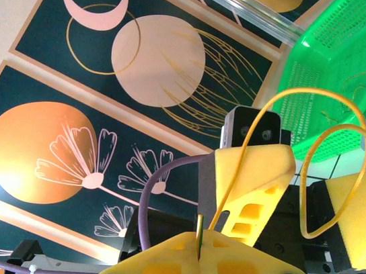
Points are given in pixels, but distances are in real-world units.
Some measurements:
<question>Measure how far point <253, 3> and point <92, 245> are from each other.</question>
<answer>78.0 centimeters</answer>
<question>Distance, point <260, 18> to point <221, 101>?</question>
<answer>25.7 centimeters</answer>
<question>Estimate depth: point <92, 245>.</question>
<answer>68.6 centimeters</answer>
<question>Please determine how far apart point <36, 144> and point <131, 10> are.</question>
<answer>42.7 centimeters</answer>
<question>From this vantage point, how far off is point <36, 144>?</question>
<answer>67.6 centimeters</answer>
<question>Estimate how far from the lens point <260, 18> is.</question>
<answer>75.0 centimeters</answer>
<question>Is point <221, 101> more distant from the camera than 42 centimeters?</question>
<answer>yes</answer>
<question>How much distance separates the camera from point <200, 0>?</question>
<answer>74.9 centimeters</answer>
